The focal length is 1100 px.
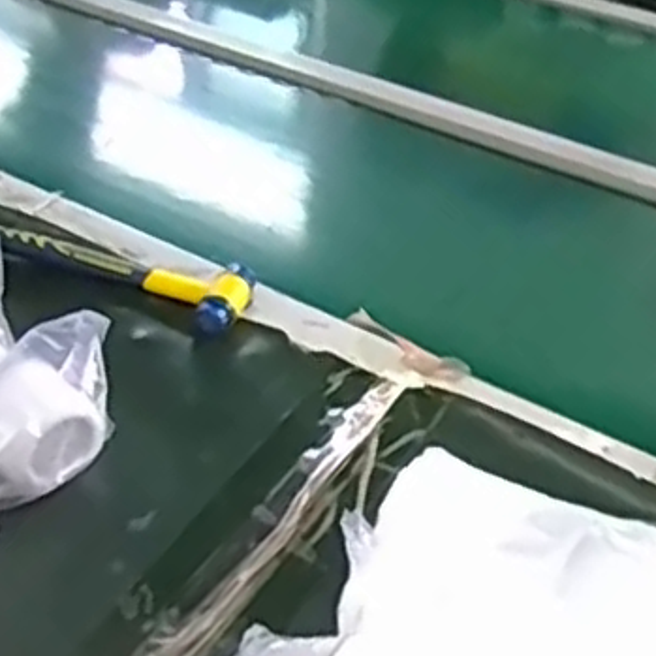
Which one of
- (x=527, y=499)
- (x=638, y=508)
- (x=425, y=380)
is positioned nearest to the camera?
(x=527, y=499)

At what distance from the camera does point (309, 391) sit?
2.242ft

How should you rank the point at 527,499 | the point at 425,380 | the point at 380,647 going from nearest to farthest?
the point at 380,647, the point at 527,499, the point at 425,380

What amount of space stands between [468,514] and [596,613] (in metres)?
0.070

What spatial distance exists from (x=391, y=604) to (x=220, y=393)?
0.217m

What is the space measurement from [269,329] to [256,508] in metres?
0.157

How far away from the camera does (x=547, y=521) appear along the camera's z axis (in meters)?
0.540

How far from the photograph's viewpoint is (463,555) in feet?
1.714

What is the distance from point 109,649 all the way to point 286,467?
0.488 ft

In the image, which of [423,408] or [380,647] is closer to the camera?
[380,647]

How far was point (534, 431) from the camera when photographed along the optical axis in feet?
2.164

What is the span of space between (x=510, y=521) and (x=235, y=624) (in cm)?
14.0

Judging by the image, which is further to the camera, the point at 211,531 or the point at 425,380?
the point at 425,380

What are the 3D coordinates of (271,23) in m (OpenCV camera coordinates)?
(-0.079, -0.426, 1.506)

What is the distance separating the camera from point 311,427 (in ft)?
2.152

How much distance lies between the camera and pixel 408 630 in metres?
0.494

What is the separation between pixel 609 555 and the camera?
0.532m

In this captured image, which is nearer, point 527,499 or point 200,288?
point 527,499

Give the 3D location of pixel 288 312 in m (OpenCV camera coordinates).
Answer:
(-0.027, -0.011, 0.739)

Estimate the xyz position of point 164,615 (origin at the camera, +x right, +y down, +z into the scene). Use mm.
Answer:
(-81, 141, 549)

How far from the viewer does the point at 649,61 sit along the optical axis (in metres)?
1.303

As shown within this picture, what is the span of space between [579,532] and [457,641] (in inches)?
3.35

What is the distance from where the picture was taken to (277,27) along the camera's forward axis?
1513mm
